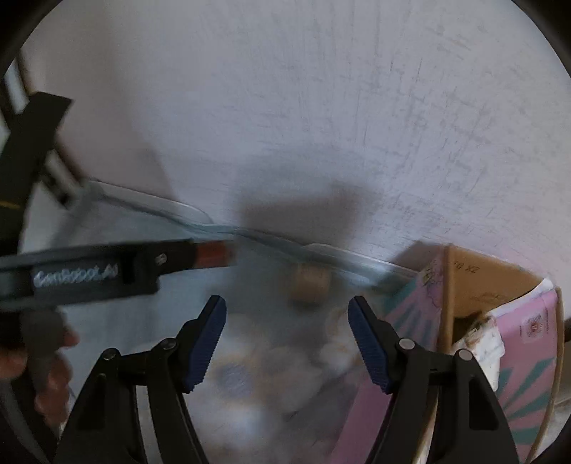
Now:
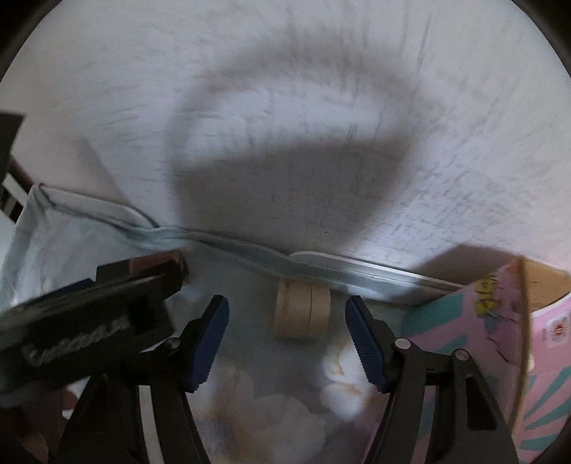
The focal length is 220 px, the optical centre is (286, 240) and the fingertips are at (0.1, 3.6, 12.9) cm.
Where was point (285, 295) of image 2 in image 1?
[300, 275]
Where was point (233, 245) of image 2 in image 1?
[267, 238]
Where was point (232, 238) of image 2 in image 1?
[268, 234]
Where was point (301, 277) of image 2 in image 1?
[312, 263]
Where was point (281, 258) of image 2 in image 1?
[300, 248]
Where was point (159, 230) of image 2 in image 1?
[213, 225]
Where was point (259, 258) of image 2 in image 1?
[285, 248]
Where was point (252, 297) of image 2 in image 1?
[277, 276]
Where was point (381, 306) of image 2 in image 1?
[369, 291]
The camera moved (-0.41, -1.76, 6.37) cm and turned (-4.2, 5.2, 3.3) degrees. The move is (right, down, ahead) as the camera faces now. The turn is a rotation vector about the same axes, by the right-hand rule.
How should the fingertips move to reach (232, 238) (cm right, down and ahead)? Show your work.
Same point in image 1: (268, 234)
Lens distortion: small
Without the rotation = (268, 234) rotated by (4.2, -5.2, -3.3) degrees = (247, 219)
Parallax in y = 219 − 238 = -19 px
Pixels from centre = 219 − 240 = -21 px
Depth = (focal length × move down − pixels from centre × move ahead) / parallax = (220 × (-1.76) − (-21) × 6.37) / (-19) = (-387.2 − (-133.77)) / (-19) = -253.43 / (-19) = 13.3 cm
Right of the camera = (x − centre x) × depth / focal length = (232 − 286) × 13.3 / 220 = -3.3 cm
Down from the camera = (y − centre y) × depth / focal length = (238 − 240) × 13.3 / 220 = -0.1 cm
From the fingertips = (right, down, depth) − fingertips = (-3.3, -0.1, 13.3) − (0.1, 3.6, 12.9) = (-3.4, -3.7, 0.4) cm
Between the fingers? no
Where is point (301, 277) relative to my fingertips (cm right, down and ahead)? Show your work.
Same point in image 1: (312, 263)
Lens distortion: small
Without the rotation = (312, 263) rotated by (4.2, -5.2, -3.3) degrees = (293, 246)
Parallax in y = 246 − 277 = -31 px
Pixels from centre = 246 − 240 = 6 px
Depth = (focal length × move down − pixels from centre × move ahead) / parallax = (220 × (-1.76) − 6 × 6.37) / (-31) = (-387.2 − 38.22) / (-31) = -425.42 / (-31) = 13.7 cm
Right of the camera = (x − centre x) × depth / focal length = (301 − 286) × 13.7 / 220 = 0.9 cm
Down from the camera = (y − centre y) × depth / focal length = (277 − 240) × 13.7 / 220 = 2.3 cm
From the fingertips = (right, down, depth) − fingertips = (0.9, 2.3, 13.7) − (0.1, 3.6, 12.9) = (0.8, -1.3, 0.8) cm
Between the fingers? maybe
